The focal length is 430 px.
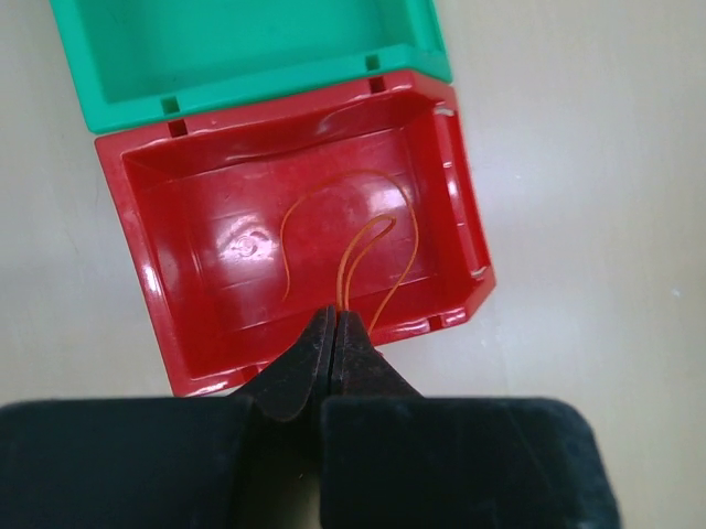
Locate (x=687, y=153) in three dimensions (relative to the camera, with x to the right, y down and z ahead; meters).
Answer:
(0.232, -0.082, 0.298)

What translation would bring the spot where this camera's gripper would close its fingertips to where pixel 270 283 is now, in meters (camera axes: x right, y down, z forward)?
(-0.047, -0.008, 0.116)

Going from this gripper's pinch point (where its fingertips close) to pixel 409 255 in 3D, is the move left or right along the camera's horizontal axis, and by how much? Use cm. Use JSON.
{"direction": "right", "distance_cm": 4.0}

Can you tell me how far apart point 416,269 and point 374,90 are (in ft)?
0.39

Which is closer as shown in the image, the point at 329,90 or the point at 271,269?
the point at 329,90

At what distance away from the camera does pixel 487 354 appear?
291mm

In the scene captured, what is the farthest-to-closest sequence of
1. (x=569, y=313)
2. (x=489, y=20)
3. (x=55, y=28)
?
(x=569, y=313) > (x=489, y=20) > (x=55, y=28)

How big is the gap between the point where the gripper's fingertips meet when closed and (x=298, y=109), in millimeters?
97

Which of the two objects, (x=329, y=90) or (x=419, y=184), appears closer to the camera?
(x=329, y=90)

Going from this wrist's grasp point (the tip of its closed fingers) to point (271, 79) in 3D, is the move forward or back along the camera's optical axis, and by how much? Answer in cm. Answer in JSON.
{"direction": "forward", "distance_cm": 3.6}

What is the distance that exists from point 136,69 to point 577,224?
0.29 m

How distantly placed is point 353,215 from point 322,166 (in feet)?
0.12

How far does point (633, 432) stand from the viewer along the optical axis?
1.026 ft

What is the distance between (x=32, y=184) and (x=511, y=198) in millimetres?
290

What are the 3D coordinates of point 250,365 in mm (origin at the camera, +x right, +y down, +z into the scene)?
(-48, 43, 195)

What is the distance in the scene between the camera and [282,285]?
26.7cm

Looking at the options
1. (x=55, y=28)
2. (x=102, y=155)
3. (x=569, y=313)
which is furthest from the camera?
(x=569, y=313)

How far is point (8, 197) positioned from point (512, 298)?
1.025 ft

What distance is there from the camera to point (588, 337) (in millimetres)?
301

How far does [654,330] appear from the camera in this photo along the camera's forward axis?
0.31m

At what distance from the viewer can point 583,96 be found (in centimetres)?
28.4

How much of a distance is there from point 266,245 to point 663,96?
28.6 cm

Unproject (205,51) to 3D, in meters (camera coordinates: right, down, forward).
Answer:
(-0.087, -0.128, 0.248)

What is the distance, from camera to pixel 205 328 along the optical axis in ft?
0.74

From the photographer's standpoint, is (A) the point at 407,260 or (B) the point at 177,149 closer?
(B) the point at 177,149

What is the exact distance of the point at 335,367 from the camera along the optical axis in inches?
3.67

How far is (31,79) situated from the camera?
0.785 ft
